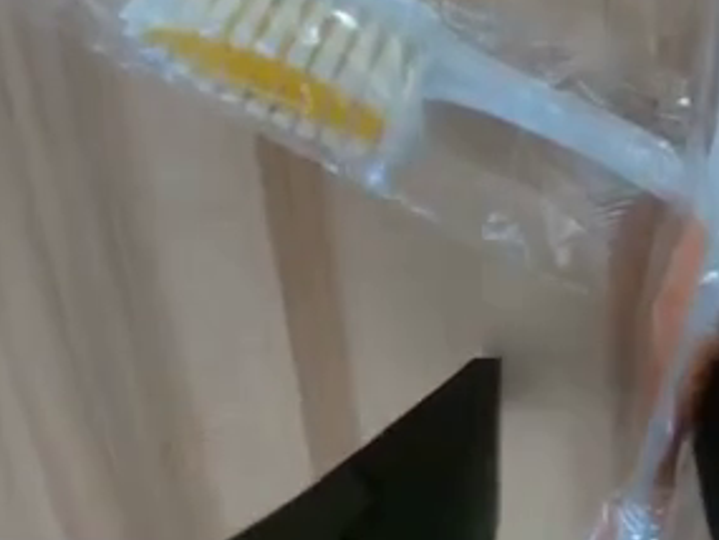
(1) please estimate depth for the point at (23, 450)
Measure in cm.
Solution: About 11.1 centimeters
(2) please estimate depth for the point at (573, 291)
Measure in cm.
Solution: About 8.3 centimeters
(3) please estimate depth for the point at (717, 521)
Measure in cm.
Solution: About 8.8 centimeters
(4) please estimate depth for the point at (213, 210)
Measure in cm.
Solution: About 8.9 centimeters
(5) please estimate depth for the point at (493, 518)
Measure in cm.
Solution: About 9.3 centimeters
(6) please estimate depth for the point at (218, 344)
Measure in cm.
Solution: About 9.6 centimeters
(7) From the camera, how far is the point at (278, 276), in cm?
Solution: About 9.0 centimeters
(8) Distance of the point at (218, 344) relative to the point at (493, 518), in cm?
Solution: About 3.7 centimeters
